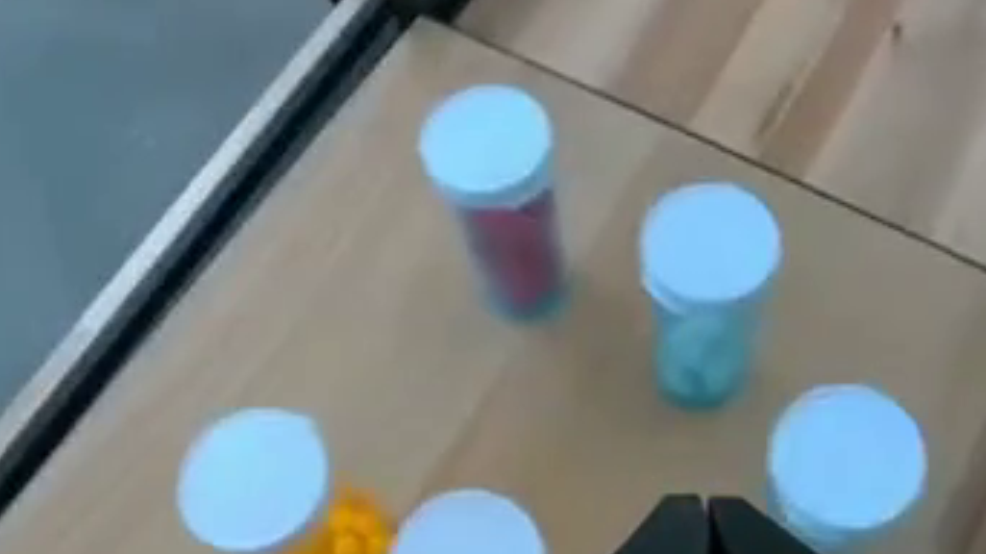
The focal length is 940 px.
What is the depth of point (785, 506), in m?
0.156
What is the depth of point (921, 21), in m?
0.327
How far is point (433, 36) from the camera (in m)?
0.275
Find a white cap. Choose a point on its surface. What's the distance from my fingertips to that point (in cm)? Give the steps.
Where the fingertips would meet: at (721, 543), depth ≈ 11.0 cm
White cap: at (255, 468), depth ≈ 16.1 cm
Forward = object depth − fingertip depth = 16.1 − 11.0 = 5.1 cm
Right of the fingertips ≈ -7.6 cm
Down from the fingertips ≈ -0.4 cm
Straight-line distance = √(forward² + right² + down²) = √(5.1² + (-7.6)² + (-0.4)²) = 9.2 cm
